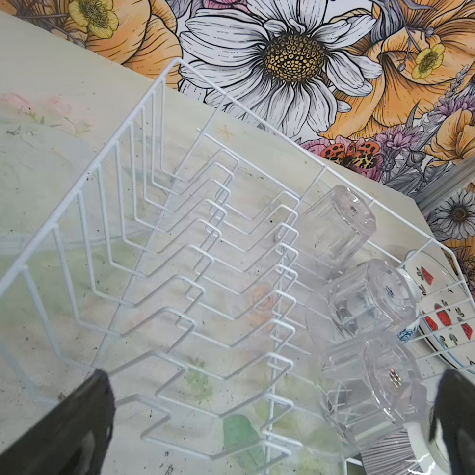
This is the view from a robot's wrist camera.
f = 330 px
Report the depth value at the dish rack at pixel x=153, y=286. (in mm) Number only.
308
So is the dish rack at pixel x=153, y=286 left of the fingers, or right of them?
left
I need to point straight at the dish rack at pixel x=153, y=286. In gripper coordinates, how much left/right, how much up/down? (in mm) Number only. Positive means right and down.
(-112, 115)
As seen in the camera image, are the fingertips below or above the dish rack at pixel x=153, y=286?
below
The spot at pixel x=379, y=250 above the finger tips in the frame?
yes
